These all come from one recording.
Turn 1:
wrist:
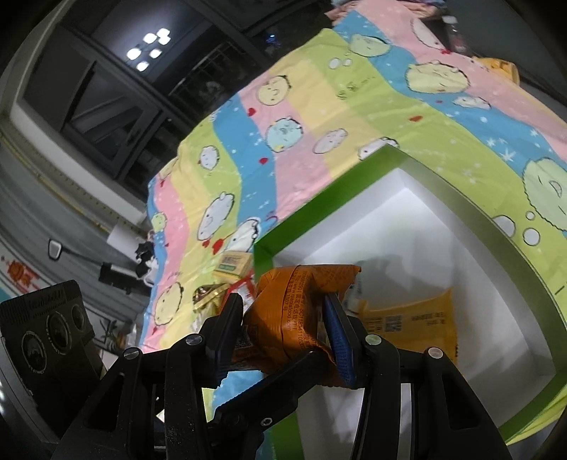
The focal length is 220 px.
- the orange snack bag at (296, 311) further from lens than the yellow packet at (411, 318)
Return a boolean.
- False
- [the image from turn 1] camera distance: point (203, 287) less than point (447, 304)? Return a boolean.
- False
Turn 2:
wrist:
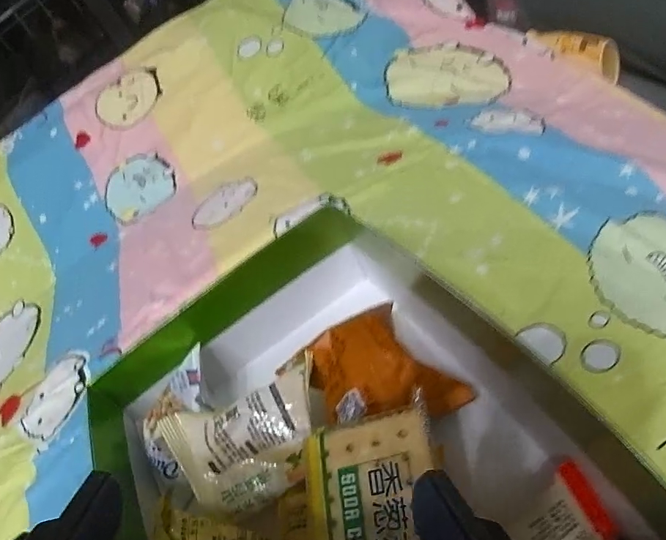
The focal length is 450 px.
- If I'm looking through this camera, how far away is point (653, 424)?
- Measured from the camera, point (653, 424) is 179 mm away.
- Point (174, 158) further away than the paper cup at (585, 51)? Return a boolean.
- True
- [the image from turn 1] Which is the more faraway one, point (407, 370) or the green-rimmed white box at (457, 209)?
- Of point (407, 370) and the green-rimmed white box at (457, 209), the one with the larger depth is the green-rimmed white box at (457, 209).
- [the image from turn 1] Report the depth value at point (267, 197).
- The camera is separated from point (267, 197) by 454 mm.
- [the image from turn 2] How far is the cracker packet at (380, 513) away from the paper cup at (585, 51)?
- In the real scene, the cracker packet at (380, 513) and the paper cup at (585, 51) are separated by 553 mm, point to point.
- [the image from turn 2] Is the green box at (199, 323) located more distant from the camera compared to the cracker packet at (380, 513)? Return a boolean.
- True
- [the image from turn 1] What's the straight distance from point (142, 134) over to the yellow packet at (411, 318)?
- The real-world distance between point (142, 134) and the yellow packet at (411, 318) is approximately 1482 mm.
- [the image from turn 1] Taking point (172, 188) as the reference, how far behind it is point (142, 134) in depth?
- The range offset of point (142, 134) beyond point (172, 188) is 337 mm.
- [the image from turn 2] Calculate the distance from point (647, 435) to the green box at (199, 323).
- Measured point to point, point (647, 435) and the green box at (199, 323) are 266 mm apart.
